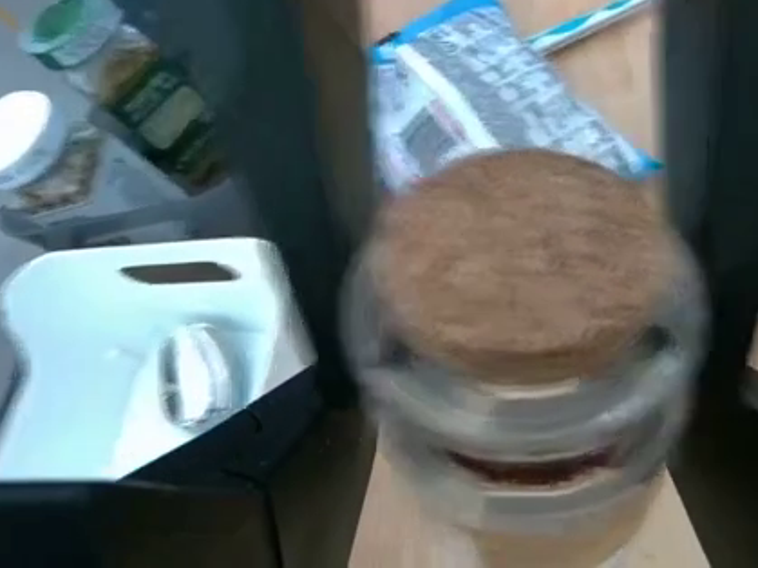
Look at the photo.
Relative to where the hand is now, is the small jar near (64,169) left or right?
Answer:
left
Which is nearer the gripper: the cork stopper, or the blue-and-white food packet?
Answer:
cork stopper
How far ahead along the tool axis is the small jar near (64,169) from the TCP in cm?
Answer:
15.6
